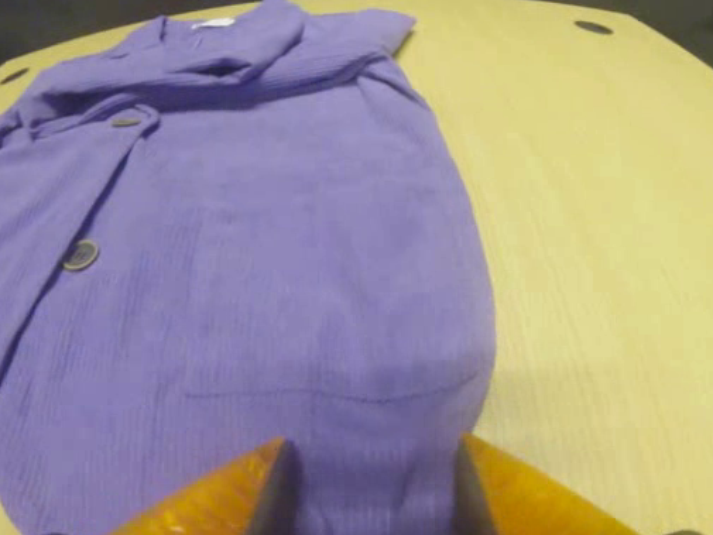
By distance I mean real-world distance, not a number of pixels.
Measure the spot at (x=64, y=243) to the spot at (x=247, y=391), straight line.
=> 13.6cm
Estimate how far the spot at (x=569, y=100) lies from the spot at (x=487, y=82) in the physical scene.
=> 6.6cm
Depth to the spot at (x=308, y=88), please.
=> 29.5cm
